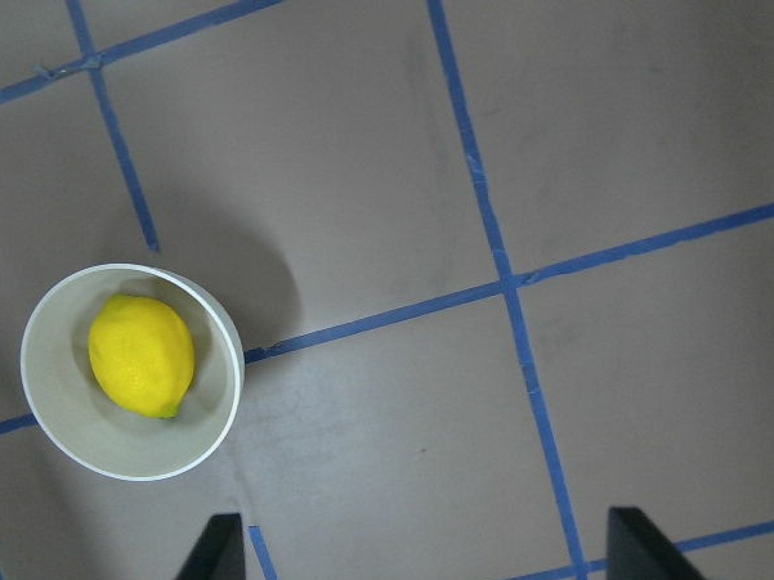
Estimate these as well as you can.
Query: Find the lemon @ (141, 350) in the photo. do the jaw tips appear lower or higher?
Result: Lower
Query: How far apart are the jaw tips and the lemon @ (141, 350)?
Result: Roughly 29.9 cm
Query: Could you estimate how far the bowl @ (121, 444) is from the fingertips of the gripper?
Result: Roughly 33.9 cm
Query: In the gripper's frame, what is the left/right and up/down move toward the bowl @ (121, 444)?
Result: Left: 19.8 cm / down: 7.1 cm
